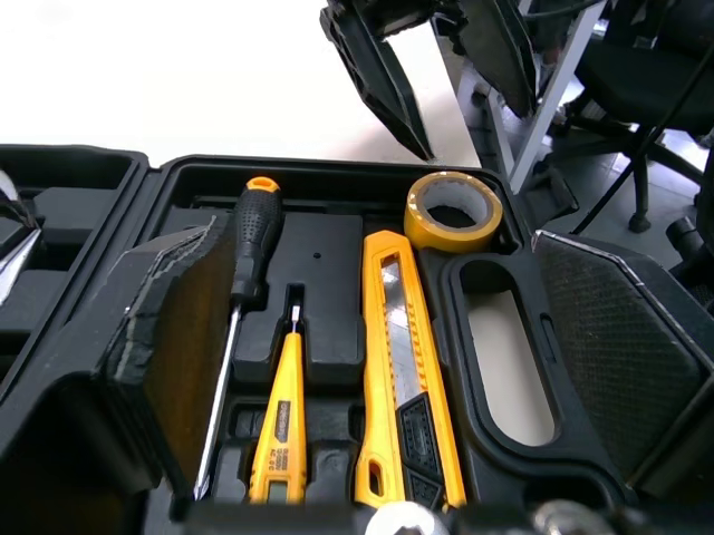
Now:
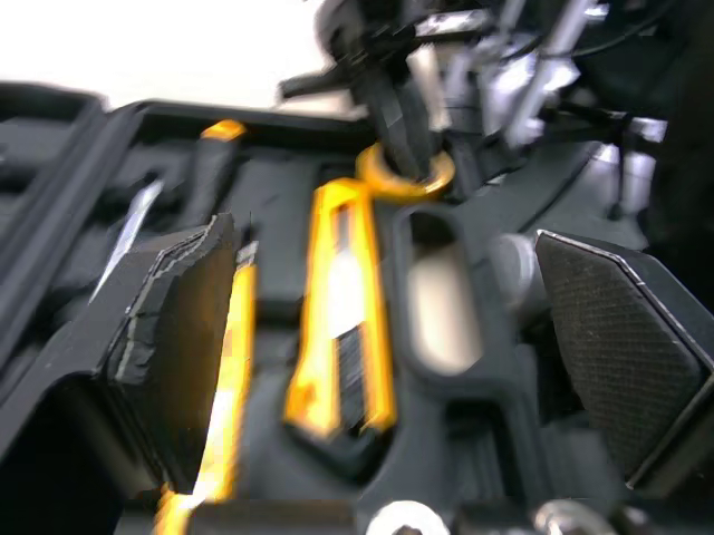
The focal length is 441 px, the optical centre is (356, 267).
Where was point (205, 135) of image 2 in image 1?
[247, 188]
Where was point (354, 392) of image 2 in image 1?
[427, 471]
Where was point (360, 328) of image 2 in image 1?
[425, 393]
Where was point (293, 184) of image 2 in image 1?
[338, 239]
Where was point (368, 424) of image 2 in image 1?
[446, 507]
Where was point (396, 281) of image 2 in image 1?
[454, 339]
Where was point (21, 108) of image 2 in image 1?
[63, 169]
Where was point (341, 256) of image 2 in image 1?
[395, 313]
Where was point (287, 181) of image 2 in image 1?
[331, 233]
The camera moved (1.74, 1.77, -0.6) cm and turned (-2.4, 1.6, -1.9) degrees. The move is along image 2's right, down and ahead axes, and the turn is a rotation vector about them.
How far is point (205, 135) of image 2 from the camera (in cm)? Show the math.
Same point in image 1: (247, 188)
Lens distortion: small
With the camera's turn undone = (247, 188) rotated by (2.4, -1.6, 1.9) degrees = (236, 164)
Shift in x = 236 - 205 = 31 px
Pixels from centre = 236 - 356 = -120 px
Depth = (focal length * move right - pixels from centre * move ahead) / shift = (441 * 1.74 - (-120) * (-0.6)) / 31 = (767.34 - 72) / 31 = 695.34 / 31 = 22.4 cm
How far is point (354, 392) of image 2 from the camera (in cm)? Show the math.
Same point in image 1: (427, 471)
Lens distortion: small
With the camera's turn undone = (427, 471) rotated by (2.4, -1.6, 1.9) degrees = (407, 450)
Shift in y = 450 - 392 = 58 px
Pixels from centre = 450 - 267 = 183 px
Depth = (focal length * move down - pixels from centre * move ahead) / shift = (441 * 1.77 - 183 * (-0.6)) / 58 = (780.57 - (-109.8)) / 58 = 890.37 / 58 = 15.4 cm
